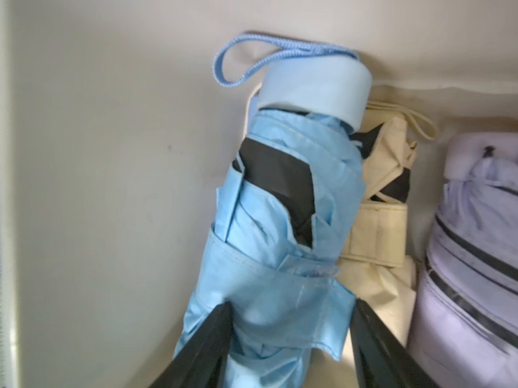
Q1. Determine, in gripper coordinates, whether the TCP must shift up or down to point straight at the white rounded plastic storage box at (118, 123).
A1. up

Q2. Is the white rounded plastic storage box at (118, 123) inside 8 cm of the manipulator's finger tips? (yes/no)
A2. no

